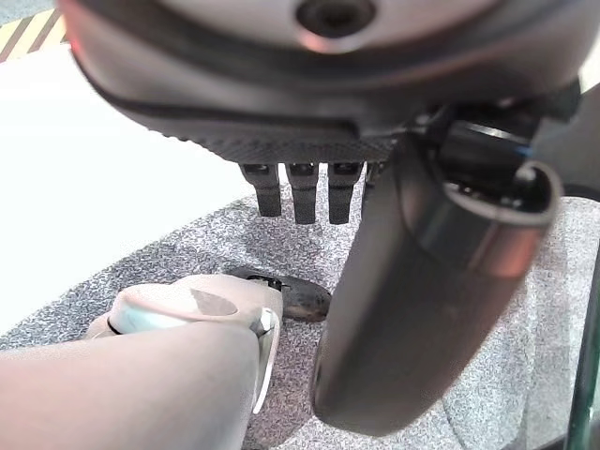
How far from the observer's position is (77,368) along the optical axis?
0.097m

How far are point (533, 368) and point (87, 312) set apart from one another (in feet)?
2.704

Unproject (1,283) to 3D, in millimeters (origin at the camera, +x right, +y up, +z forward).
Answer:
(-501, -75, 448)

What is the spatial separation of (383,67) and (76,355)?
5.33 inches

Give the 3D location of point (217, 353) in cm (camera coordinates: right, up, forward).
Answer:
(-5.3, -6.5, 15.8)

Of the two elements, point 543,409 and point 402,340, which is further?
point 543,409

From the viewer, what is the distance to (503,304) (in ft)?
0.205

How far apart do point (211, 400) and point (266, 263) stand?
1.286ft

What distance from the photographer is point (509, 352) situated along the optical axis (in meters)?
0.562

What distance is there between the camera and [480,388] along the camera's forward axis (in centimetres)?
54.0

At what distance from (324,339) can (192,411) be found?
6.0cm

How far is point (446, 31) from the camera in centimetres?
4.3

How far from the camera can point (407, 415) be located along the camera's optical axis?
89 millimetres

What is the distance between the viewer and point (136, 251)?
48.3cm

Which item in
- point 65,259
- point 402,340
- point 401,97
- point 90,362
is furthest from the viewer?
point 65,259

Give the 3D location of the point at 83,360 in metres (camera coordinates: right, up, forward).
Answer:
(-0.084, -0.045, 0.103)

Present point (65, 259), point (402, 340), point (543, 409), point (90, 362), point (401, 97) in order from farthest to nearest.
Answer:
point (543, 409)
point (65, 259)
point (90, 362)
point (402, 340)
point (401, 97)

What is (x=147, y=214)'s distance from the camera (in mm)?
493

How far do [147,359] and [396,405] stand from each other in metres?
0.099

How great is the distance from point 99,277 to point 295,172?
0.476 meters

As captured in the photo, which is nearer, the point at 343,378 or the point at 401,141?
the point at 401,141

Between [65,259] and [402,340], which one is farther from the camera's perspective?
[65,259]

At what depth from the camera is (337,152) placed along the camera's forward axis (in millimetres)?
75
